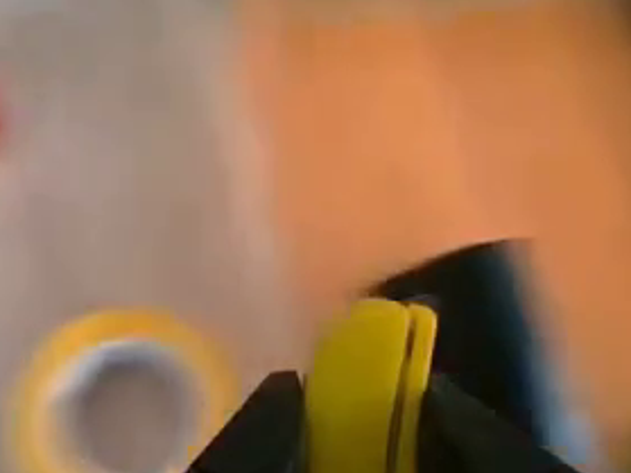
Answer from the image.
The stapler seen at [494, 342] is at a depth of 19.5 cm.
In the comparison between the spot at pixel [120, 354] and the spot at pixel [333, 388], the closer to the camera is the spot at pixel [333, 388].
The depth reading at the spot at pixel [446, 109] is 28.5 cm.
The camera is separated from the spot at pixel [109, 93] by 26.1 cm.
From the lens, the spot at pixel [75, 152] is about 24.9 cm away.
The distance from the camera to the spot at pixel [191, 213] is 24.9 cm.
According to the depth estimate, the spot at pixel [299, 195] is 25.9 cm from the camera.
